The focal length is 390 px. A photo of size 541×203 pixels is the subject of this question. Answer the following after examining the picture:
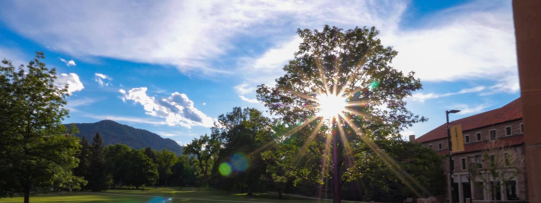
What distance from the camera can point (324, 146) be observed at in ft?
76.3

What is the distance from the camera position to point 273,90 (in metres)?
23.4

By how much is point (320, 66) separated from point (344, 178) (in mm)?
8570

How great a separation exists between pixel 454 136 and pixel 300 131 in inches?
521

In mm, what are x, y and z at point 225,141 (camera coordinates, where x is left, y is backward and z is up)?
(8634, -74688, -7830)

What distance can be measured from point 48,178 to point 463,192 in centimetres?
5115

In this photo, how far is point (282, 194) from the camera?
7631cm

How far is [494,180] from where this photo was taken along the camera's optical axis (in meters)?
33.3

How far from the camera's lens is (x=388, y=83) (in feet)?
70.2

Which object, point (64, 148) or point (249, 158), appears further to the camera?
point (249, 158)

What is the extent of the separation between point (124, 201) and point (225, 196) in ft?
61.8

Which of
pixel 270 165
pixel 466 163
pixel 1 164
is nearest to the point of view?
pixel 1 164

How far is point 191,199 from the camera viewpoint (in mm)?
46688

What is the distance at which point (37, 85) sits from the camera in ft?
76.5

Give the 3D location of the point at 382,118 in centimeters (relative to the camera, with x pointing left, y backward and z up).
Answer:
(-633, -2178, -98)

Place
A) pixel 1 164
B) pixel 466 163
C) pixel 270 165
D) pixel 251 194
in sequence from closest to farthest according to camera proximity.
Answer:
pixel 1 164 < pixel 270 165 < pixel 466 163 < pixel 251 194

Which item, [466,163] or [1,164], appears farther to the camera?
[466,163]

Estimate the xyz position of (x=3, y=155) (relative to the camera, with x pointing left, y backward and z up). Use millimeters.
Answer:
(14688, -21219, -2999)

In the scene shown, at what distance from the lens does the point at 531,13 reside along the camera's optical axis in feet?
6.84

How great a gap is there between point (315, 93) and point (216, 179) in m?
50.6

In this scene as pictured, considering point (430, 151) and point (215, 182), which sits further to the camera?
point (215, 182)

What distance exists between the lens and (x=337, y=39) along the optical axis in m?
22.7

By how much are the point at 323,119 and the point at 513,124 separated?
35961 millimetres
